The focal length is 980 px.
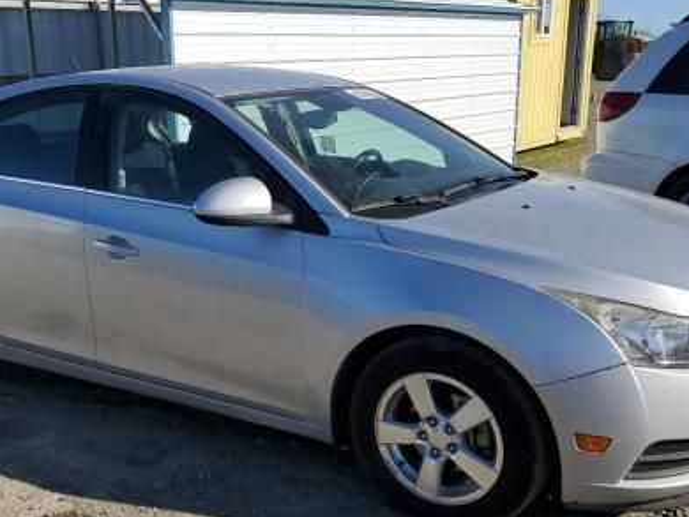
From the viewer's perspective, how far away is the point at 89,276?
422 centimetres

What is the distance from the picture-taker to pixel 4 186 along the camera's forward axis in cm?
459

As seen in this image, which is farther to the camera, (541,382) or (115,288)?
(115,288)

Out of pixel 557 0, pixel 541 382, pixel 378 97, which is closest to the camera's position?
pixel 541 382

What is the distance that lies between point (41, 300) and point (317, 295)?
5.05 feet

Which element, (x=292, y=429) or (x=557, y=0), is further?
(x=557, y=0)

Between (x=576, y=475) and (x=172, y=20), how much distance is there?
19.9ft

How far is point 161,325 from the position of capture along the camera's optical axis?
406 centimetres

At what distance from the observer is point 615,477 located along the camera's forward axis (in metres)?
3.24

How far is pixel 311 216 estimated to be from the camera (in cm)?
372

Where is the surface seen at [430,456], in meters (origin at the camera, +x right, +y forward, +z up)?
(0.31, 3.47, -0.71)

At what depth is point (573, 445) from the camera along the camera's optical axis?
10.6ft

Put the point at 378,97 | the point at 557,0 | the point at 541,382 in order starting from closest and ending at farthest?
1. the point at 541,382
2. the point at 378,97
3. the point at 557,0

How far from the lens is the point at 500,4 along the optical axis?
13.7 metres

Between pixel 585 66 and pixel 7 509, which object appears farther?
pixel 585 66

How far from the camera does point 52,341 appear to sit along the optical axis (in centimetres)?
448

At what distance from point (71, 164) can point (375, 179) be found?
4.63 ft

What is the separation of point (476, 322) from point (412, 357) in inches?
10.9

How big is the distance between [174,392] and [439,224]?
1.38 m

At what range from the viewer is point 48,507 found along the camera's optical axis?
3.72 m

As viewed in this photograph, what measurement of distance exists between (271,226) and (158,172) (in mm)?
728

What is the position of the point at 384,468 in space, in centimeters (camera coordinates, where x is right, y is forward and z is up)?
(15, 359, -78)

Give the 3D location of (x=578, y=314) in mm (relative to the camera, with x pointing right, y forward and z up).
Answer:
(761, 3200, -186)
